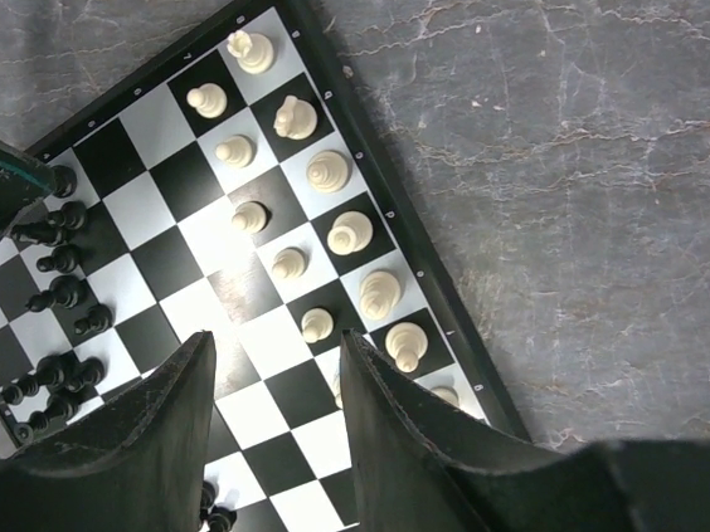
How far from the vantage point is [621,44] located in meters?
0.257

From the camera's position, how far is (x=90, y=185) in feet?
0.910

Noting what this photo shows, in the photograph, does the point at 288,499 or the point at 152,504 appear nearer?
the point at 152,504

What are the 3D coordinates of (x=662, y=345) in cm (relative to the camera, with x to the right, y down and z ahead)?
(14.5, 3.8, 27.8)

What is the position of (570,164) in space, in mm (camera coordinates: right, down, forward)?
(99, -47, 268)

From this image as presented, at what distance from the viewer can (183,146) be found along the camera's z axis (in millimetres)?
268

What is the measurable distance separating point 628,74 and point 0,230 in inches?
11.16

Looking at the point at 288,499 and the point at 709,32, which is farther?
the point at 288,499

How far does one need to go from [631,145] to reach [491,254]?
0.077m

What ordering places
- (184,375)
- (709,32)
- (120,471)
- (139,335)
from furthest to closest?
(139,335), (709,32), (184,375), (120,471)

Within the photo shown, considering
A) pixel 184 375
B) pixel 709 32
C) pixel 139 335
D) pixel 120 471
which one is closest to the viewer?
pixel 120 471

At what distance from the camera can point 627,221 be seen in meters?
0.270

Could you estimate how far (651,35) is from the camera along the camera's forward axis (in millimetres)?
255

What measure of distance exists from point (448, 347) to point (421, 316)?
2.1 centimetres

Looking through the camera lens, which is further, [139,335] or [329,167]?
[139,335]

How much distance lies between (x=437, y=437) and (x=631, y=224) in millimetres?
227

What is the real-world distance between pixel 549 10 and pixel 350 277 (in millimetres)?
149

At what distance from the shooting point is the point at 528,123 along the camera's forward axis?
26.6 centimetres

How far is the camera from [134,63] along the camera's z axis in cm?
28.0

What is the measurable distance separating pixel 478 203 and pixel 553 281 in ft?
0.172

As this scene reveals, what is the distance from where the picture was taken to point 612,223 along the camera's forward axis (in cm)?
27.0

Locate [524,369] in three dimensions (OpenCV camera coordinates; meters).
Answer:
(0.085, 0.053, 0.287)

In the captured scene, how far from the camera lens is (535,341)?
0.284 metres
